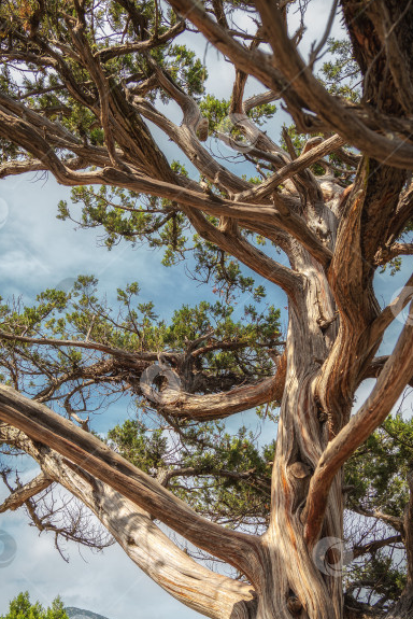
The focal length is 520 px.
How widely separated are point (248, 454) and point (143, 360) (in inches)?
57.5

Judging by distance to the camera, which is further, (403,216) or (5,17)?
(5,17)

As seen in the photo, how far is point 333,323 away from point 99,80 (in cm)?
239

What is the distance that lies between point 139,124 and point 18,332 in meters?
2.72

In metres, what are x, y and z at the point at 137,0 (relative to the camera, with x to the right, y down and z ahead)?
(-0.55, -2.46, 4.16)

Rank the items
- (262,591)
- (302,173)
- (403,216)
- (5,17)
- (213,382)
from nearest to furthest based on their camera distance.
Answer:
(403,216)
(262,591)
(5,17)
(302,173)
(213,382)

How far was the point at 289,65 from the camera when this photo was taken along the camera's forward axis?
4.46ft

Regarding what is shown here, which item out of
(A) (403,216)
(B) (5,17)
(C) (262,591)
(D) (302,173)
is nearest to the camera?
(A) (403,216)

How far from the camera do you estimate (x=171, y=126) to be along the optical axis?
4411mm

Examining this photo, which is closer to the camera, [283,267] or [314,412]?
[314,412]

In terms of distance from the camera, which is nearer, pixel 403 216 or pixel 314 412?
pixel 403 216

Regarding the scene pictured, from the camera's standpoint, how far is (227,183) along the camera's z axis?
4040 millimetres

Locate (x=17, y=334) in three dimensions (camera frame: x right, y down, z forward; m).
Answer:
(-1.98, 0.26, 5.46)

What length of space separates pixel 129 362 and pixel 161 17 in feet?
10.6

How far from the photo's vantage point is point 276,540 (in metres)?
3.13

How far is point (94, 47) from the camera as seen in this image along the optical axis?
4.09m

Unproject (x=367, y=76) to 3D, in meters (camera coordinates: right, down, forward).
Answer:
(0.55, -0.79, 1.75)

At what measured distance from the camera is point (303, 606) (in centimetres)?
282

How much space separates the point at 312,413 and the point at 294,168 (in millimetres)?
1626

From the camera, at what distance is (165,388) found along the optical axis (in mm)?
4976

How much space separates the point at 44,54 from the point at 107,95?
7.80ft

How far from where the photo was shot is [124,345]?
5932 mm

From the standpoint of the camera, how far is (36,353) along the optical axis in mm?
5472
